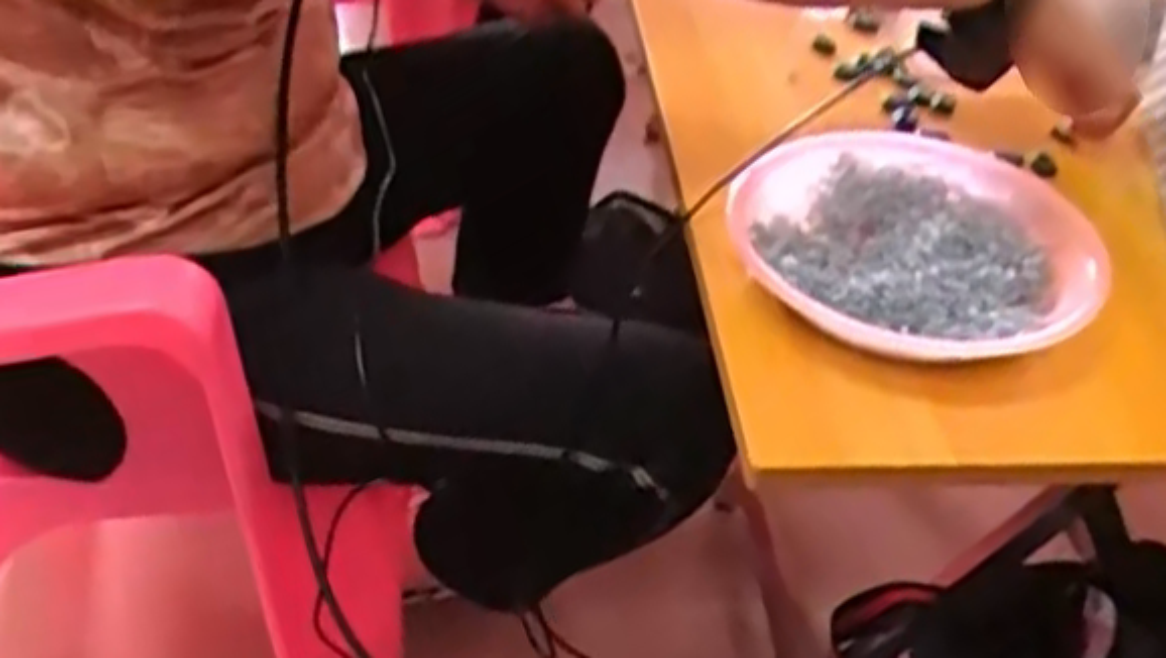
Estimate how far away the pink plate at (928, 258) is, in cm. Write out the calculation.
Edge pixels: (725, 208), (1109, 291)
Actual size ≈ 21.1 cm
Apparent size = sqrt((1109 - 725)^2 + (291 - 208)^2) = 393 px
Focal length ≈ 1210 px
Depth = focal length * actual size / apparent size = 1210 * 21.1 / 393 = 65.0 cm
